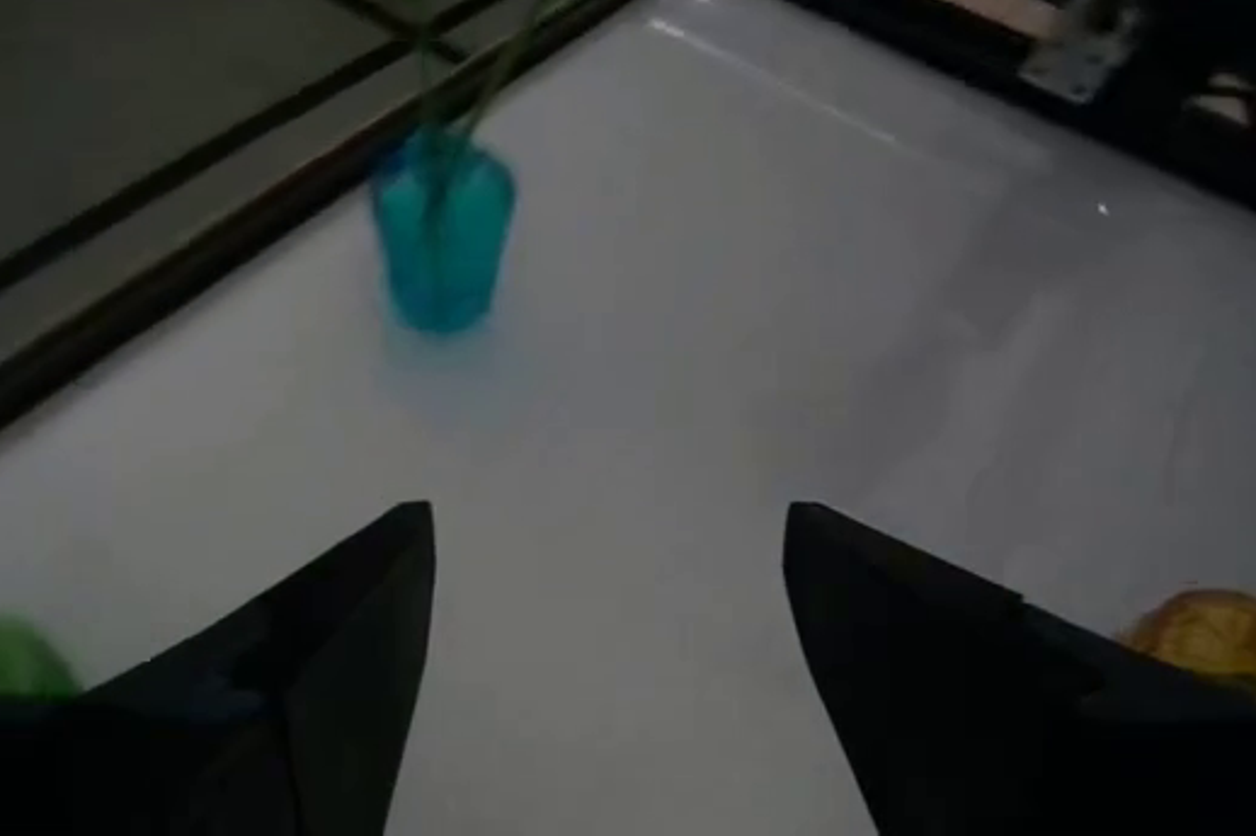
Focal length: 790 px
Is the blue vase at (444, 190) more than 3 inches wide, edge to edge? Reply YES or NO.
NO

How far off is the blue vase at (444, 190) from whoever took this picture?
~35.7 centimetres

